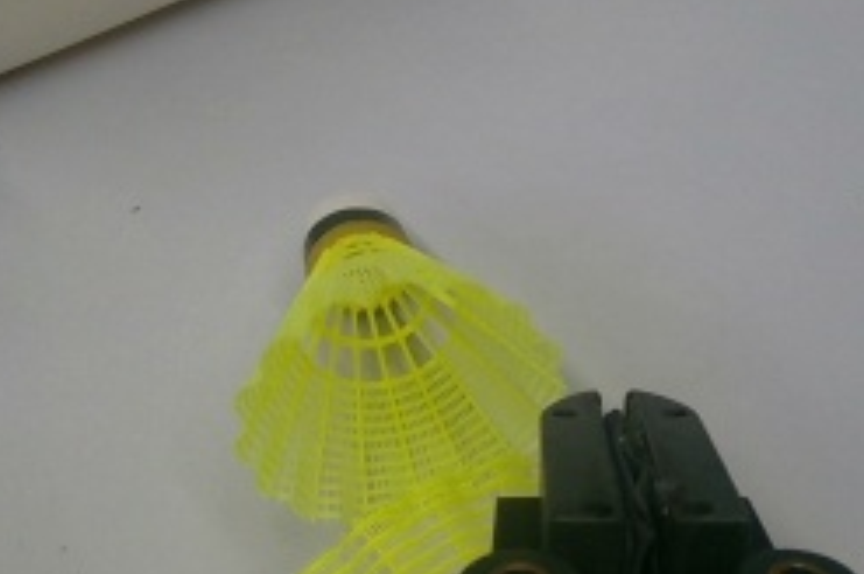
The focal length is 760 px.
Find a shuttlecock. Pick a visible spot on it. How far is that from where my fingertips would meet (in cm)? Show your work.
Where the fingertips would meet: pixel (608, 450), depth ≈ 11.2 cm
Shuttlecock: pixel (397, 393), depth ≈ 18.4 cm
Forward = object depth - fingertip depth = 18.4 - 11.2 = 7.2 cm
Right of the fingertips ≈ -4.5 cm
Down from the fingertips ≈ -0.9 cm
Straight-line distance = sqrt(forward^2 + right^2 + down^2) = sqrt(7.2^2 + (-4.5)^2 + (-0.9)^2) = 8.5 cm
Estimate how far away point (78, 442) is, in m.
0.18
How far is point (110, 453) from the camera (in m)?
0.18
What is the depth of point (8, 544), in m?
0.17
